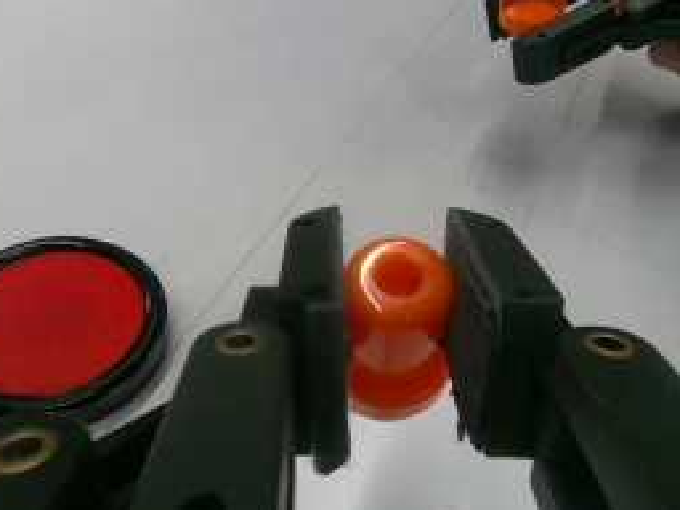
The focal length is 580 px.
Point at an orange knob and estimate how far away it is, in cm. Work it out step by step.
Position in the image: (397, 274)
Endpoints: (399, 237), (399, 418)
Span in pixels = 418 - 237 = 181 px
Real span ≈ 3.3 cm
Depth = focal length · real span / span in pixels = 580 · 3.3 / 181 = 10.6 cm
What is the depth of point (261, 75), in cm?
29.6
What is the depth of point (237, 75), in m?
0.292
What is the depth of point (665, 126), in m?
0.323
